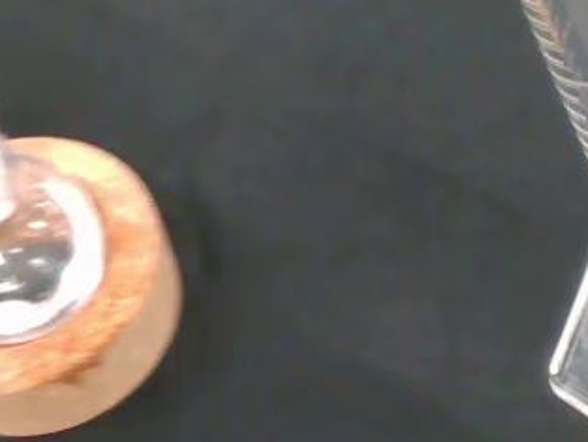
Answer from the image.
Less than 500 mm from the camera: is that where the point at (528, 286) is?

Yes.

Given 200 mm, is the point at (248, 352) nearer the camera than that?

No.

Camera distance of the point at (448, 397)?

I'd say 306 mm.

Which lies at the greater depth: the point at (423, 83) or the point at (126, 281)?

The point at (423, 83), I'd say.

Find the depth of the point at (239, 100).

I'd say 368 mm.

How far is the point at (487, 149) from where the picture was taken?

Its depth is about 348 mm.

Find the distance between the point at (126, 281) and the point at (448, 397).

Looks like 91 mm.

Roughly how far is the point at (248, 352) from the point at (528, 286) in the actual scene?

It comes to 81 mm.

